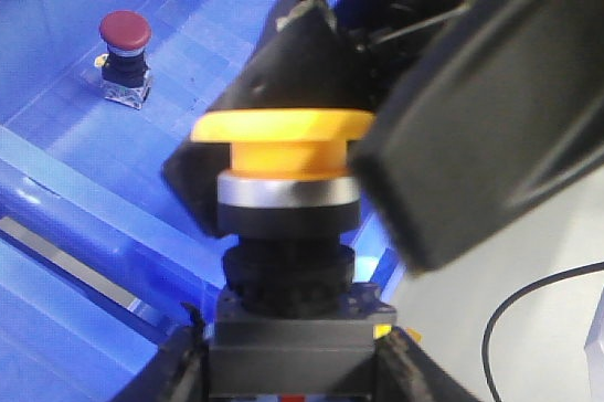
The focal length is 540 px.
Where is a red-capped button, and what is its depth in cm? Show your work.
Location: (125, 30)
Edges: (102, 18), (147, 41)
Size in pixels = √((147 − 102)² + (41 − 18)²) = 51 px
Real size ≈ 3.8 cm
Distance = focal length × real size ÷ size in pixels = 540 × 3.8 ÷ 51 = 40.2 cm
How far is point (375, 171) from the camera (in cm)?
7.3
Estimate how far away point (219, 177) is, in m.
0.11
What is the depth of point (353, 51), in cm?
13.9
